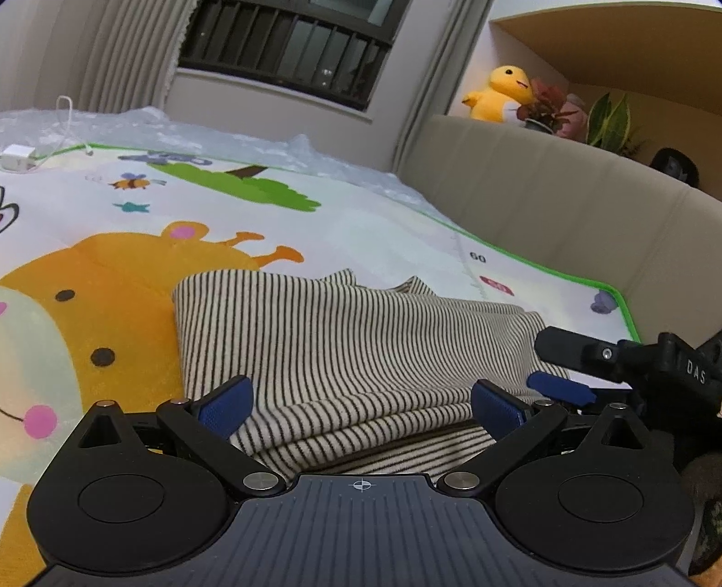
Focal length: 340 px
can see the yellow plush toy: true
viewer distance to the spot at pixel [264, 479] (m): 0.060
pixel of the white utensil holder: not found
proximity winner the spot at pixel [394, 35] vs the beige sofa @ [542, 198]: beige sofa @ [542, 198]
depth to the striped shirt @ [342, 345] (m): 0.174
cartoon play mat in view: true
